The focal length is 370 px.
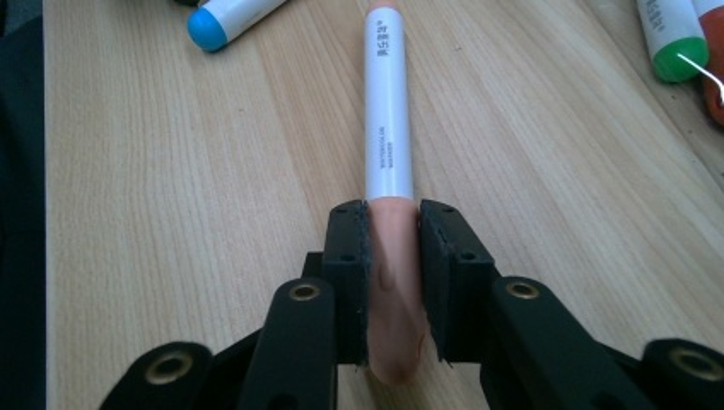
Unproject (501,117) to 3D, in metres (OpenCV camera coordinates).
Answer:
(0.051, -0.032, 0.135)

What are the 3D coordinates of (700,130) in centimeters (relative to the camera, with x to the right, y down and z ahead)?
(12.1, -2.7, 13.1)

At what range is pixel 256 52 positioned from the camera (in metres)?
0.150

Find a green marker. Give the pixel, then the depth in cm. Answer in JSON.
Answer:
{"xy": [670, 35], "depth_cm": 13.5}

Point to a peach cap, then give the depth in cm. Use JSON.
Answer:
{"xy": [395, 272], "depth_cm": 8.6}

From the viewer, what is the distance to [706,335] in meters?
0.103

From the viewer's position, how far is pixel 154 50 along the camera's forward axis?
15.2cm

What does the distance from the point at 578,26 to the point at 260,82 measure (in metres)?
0.133

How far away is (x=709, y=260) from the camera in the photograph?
0.367ft

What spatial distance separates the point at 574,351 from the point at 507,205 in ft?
0.239

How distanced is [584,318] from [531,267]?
2.0cm

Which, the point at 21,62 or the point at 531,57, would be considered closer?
the point at 531,57

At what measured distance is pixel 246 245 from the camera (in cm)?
11.6

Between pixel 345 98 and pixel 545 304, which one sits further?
pixel 345 98

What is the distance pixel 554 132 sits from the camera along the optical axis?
0.132 meters

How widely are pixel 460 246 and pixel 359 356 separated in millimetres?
29

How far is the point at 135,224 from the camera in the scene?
4.69 inches

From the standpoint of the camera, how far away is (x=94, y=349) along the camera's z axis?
0.339ft

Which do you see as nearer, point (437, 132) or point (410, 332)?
point (410, 332)
